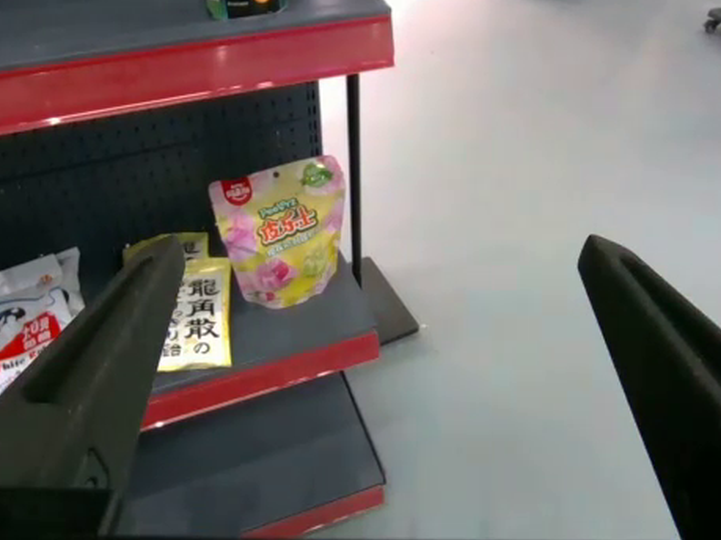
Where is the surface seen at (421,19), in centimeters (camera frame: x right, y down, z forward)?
(29.6, -120.5, 250.7)

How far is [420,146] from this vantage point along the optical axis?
6.136 ft

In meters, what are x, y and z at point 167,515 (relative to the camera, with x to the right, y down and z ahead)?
(-0.353, 0.451, 0.933)

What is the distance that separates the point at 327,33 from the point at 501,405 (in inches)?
40.20

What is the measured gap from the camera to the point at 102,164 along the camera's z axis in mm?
733

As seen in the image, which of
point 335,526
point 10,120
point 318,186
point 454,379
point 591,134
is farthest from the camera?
point 591,134

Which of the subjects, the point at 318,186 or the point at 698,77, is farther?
the point at 698,77

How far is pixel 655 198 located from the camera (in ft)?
5.840

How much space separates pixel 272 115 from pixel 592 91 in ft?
5.983

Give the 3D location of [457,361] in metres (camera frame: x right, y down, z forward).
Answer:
(0.242, 0.229, 1.294)

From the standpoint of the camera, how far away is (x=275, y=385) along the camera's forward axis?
693 mm

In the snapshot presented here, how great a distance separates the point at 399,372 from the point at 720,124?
1.741m

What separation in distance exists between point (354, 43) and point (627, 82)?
2.220 m

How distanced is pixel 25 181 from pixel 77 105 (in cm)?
43.1

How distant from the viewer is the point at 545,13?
8.594 ft

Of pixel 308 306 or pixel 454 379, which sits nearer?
pixel 308 306

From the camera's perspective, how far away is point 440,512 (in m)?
1.053

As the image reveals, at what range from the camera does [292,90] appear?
76.6 centimetres

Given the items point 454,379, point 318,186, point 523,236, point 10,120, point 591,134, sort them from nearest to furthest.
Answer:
point 10,120 → point 318,186 → point 454,379 → point 523,236 → point 591,134

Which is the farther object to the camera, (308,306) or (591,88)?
(591,88)

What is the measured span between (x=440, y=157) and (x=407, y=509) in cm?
119.3

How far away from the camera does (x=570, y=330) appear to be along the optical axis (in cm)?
138.1

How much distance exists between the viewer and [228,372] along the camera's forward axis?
2.189 feet
